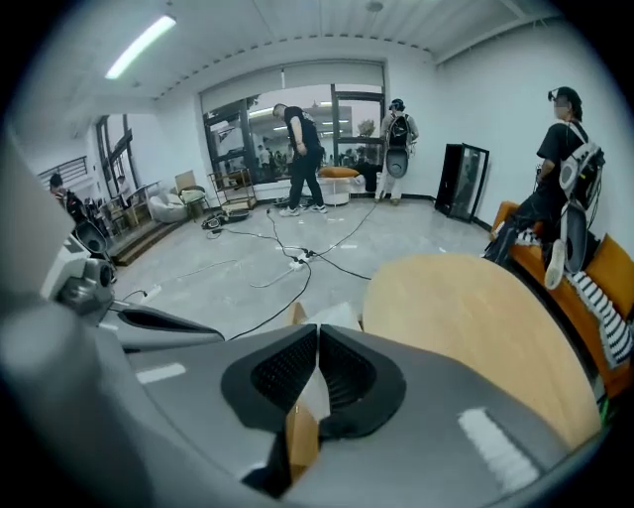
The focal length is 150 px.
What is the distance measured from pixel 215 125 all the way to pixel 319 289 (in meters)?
3.465

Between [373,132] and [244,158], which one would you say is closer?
[373,132]

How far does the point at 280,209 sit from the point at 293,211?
0.357 metres

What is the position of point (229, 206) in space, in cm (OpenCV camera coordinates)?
(-157.9, -73.6, 232.7)

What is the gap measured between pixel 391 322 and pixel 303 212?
1.947 metres

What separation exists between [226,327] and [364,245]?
1120mm

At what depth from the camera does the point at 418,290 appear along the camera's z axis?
258mm

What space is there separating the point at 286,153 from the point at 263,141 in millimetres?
500

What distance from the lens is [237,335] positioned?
2.020 ft

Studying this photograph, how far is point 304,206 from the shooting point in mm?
2203

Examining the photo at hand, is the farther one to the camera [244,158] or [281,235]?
[244,158]

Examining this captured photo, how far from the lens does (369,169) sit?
2307 mm

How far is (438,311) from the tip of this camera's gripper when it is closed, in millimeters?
249

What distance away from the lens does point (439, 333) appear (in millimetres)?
178

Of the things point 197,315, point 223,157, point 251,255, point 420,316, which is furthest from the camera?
point 223,157

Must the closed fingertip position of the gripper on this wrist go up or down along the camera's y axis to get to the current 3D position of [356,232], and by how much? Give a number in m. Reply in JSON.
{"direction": "up", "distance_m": 0.211}

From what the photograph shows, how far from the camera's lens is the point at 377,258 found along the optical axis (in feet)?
3.460

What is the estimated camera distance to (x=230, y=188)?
242.5 centimetres

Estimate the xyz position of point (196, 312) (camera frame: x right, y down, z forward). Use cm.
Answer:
(-75.5, 38.9, 72.1)

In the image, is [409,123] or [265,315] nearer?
[265,315]

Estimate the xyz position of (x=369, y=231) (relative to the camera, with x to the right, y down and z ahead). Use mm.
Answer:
(501, -170, 1422)

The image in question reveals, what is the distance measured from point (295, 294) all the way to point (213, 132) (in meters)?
3.407

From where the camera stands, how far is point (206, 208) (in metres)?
2.645

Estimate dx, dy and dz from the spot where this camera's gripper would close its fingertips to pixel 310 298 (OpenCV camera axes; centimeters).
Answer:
(-4.2, 22.1, 69.5)

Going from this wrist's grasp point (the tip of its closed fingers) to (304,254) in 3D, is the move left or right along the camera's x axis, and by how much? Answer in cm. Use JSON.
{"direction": "left", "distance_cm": 10.3}

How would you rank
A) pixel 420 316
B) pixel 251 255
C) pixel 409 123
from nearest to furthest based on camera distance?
1. pixel 420 316
2. pixel 251 255
3. pixel 409 123

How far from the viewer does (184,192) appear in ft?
6.640
